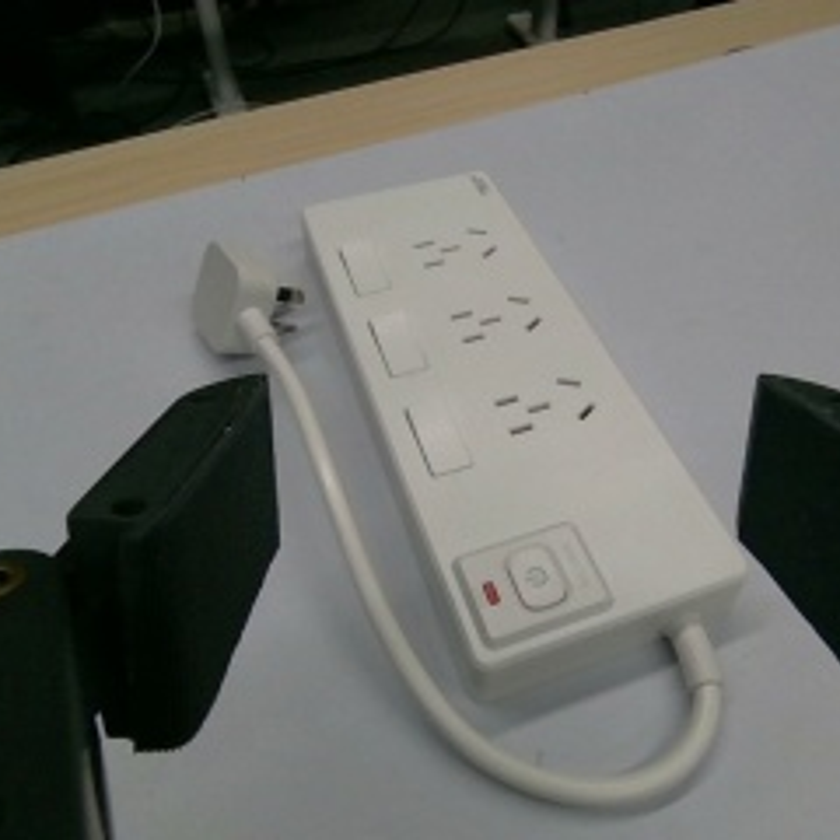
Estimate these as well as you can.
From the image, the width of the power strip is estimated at 8.3 cm.
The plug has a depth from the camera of 27.9 cm.
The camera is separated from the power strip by 21.8 cm.
